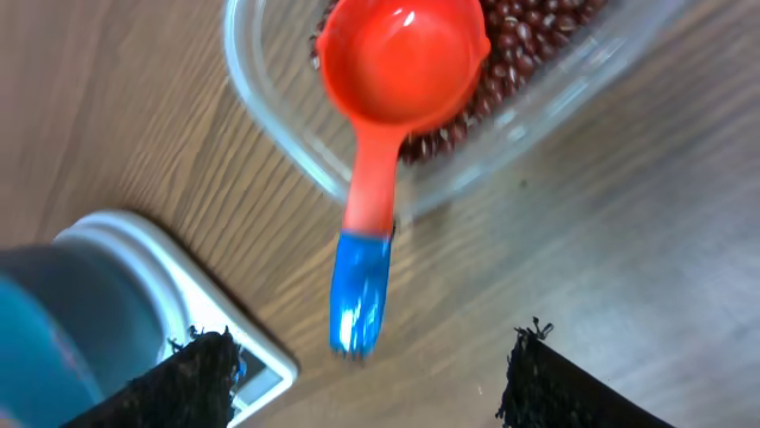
(1) what is distance of the blue handle at [362, 257] to the camera
A rough figure will do.
Solution: The image puts the blue handle at [362, 257] at a depth of 6 inches.
(2) Depth reading at the scoop? A rough figure will do.
Solution: In camera coordinates, the scoop has a depth of 6 inches.
(3) I'm wondering how far the scoop at [405, 48] is from the blue handle at [362, 257]. A rough figure will do.
Solution: A straight line from the blue handle at [362, 257] to the scoop at [405, 48] would be 4 inches long.
(4) longest dimension the blue handle at [362, 257]
A rough figure will do.
Solution: Lengthwise, the blue handle at [362, 257] comes in at around 2 inches.
